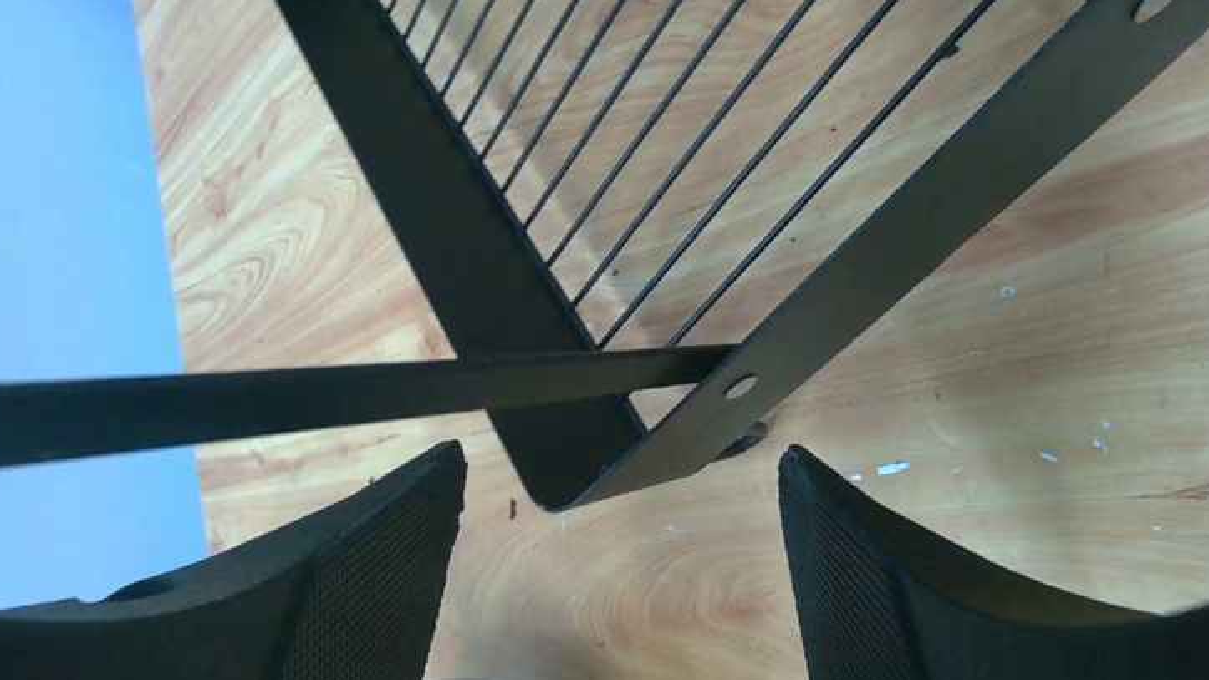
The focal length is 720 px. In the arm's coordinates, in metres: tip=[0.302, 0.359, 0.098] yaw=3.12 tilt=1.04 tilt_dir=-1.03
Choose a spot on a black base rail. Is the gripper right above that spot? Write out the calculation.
Black base rail: at (534, 373)
Where the gripper would land: (672, 449)
Gap right in the picture ≈ 0.014 m, ignoring height (the point only appears left of the landing spot because of the viewpoint)
Gap up in the picture ≈ 0.020 m
Picture right, in the arm's axes = (cos(yaw), sin(yaw)) = (cos(3.12), sin(3.12)) = (-1.000, 0.022)
Picture up, in the arm's axes = (-sin(yaw), cos(yaw)) = (-0.022, -1.000)
Move = gap right × picture right + gap up × picture up = 0.014 × (-1.000, 0.022) + 0.020 × (-0.022, -1.000) = (-0.014, -0.020) m
New position = tip + move = (0.302, 0.359) + (-0.014, -0.020) = (0.288, 0.339) m
Distance to move = √((-0.014)² + (-0.020)²) = 0.024 m
Lined up (within 0.02 m)? 0.024 ≥ 0.02, so no
